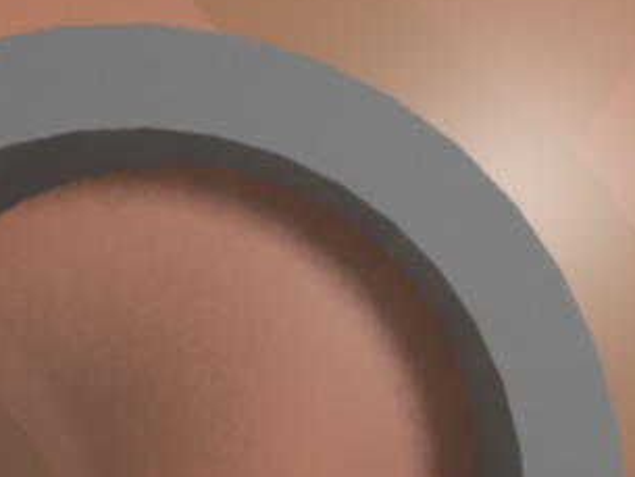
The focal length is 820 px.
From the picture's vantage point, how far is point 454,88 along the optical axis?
0.108m

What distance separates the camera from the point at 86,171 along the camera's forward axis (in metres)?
0.103

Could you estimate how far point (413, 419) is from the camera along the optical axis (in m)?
0.105

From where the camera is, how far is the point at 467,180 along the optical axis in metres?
0.083

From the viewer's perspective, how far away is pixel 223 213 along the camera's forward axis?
0.107m

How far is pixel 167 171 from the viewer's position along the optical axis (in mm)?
107

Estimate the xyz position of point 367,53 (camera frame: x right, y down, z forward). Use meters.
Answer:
(0.007, -0.025, 0.108)

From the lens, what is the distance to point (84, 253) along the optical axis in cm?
10.6

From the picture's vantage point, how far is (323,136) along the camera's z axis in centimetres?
8.3

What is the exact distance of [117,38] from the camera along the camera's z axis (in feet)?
0.274
